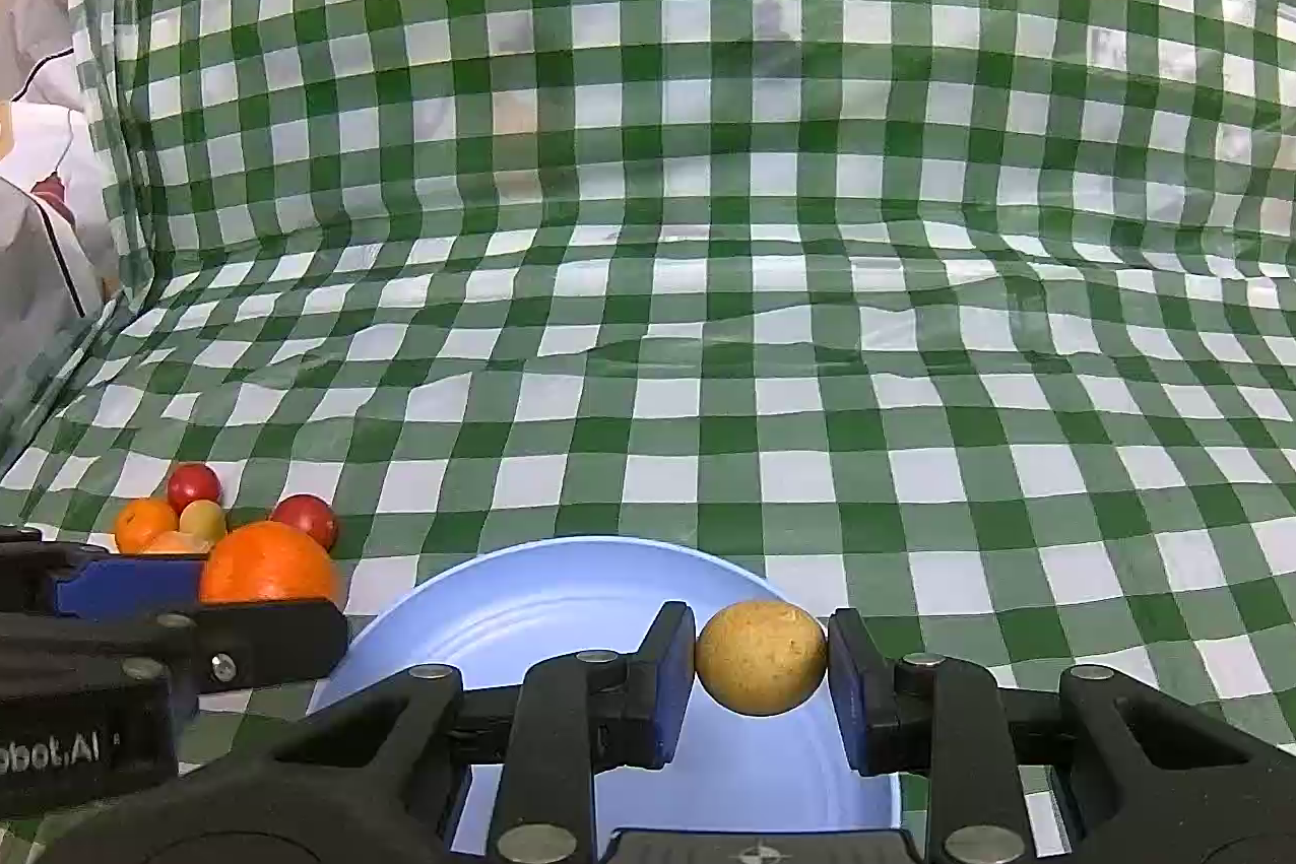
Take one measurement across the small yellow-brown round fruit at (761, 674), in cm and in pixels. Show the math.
True span ≈ 2.1 cm
Endpoints: (761, 600), (761, 717)
Span in pixels = 717 - 600 = 117 px
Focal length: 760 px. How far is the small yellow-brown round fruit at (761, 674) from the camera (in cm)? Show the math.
Depth = focal length · true span / span in pixels = 760 · 2.1 / 117 = 13.6 cm
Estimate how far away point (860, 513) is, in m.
0.336
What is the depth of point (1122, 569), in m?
0.314
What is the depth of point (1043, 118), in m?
0.495
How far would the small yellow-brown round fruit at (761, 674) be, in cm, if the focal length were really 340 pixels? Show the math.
Depth = focal length · true span / span in pixels = 340 · 2.1 / 117 = 6.1 cm
